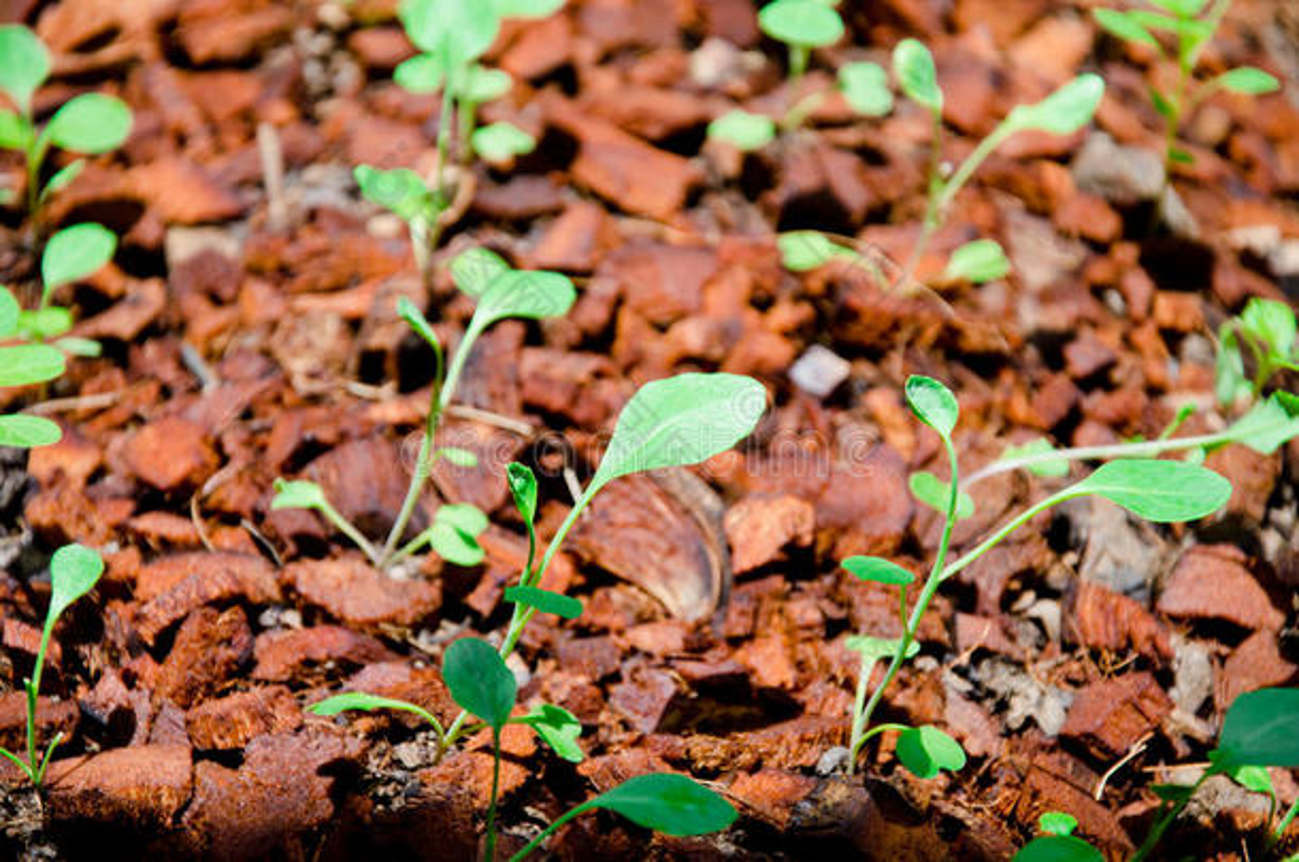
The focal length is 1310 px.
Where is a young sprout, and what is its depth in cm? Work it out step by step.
Position in the image: (1108, 484)
Endpoints: (848, 760), (1133, 458)
Apparent size = √((1133 - 848)² + (760 - 458)²) = 415 px
Real size ≈ 5.8 cm
Depth = focal length · real size / apparent size = 1310 · 5.8 / 415 = 18.3 cm
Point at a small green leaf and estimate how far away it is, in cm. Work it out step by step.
Position in the image: (680, 424)
Endpoints: (586, 490), (765, 388)
Apparent size = √((765 - 586)² + (490 - 388)²) = 206 px
Real size ≈ 2.9 cm
Depth = focal length · real size / apparent size = 1310 · 2.9 / 206 = 18.4 cm
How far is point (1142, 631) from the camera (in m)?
0.22
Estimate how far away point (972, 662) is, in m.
0.22
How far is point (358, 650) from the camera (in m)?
0.20
